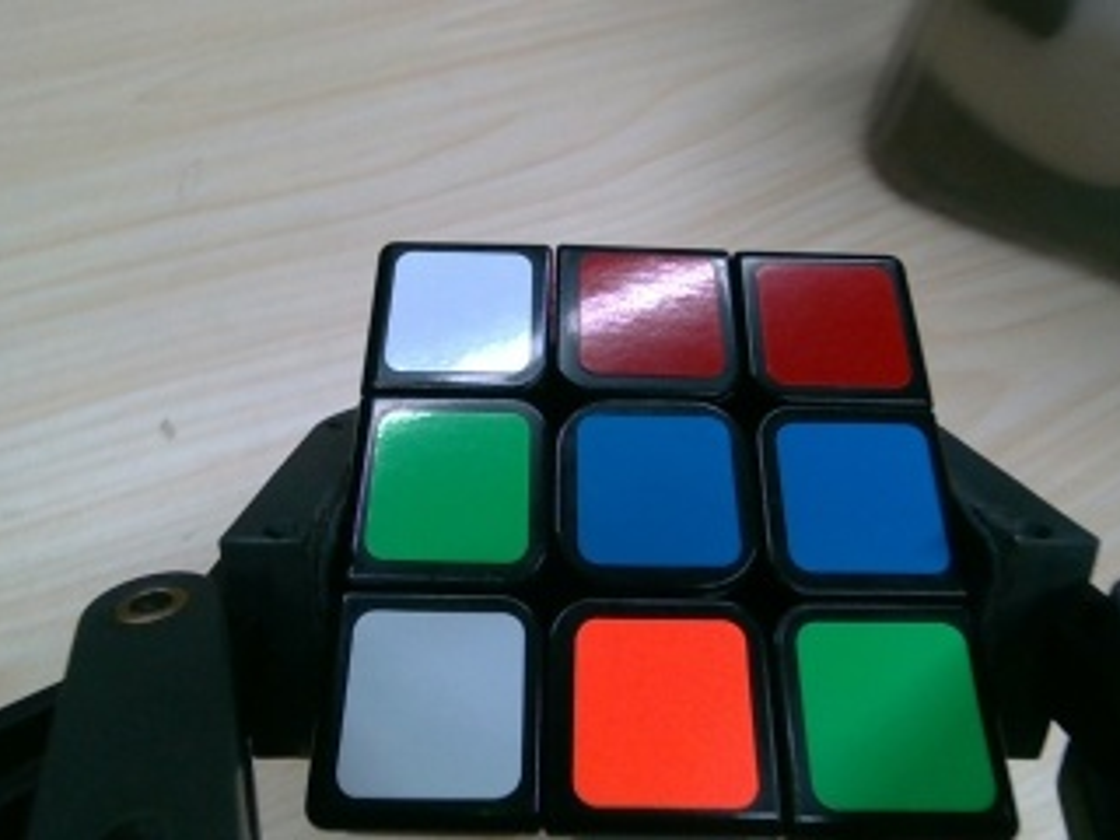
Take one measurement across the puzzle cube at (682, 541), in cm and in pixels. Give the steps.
Actual span ≈ 6.0 cm
Edges: (346, 535), (958, 547)
Apparent span = √((958 - 346)² + (547 - 535)²) = 612 px
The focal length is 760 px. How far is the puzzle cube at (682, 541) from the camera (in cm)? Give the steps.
Depth = focal length × actual span / apparent span = 760 × 6.0 / 612 = 7.5 cm
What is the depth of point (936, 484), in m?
0.077
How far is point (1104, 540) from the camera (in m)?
0.187
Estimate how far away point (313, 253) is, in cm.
21.1
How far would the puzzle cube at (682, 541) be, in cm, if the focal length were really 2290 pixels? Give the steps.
Depth = focal length × actual span / apparent span = 2290 × 6.0 / 612 = 22.5 cm
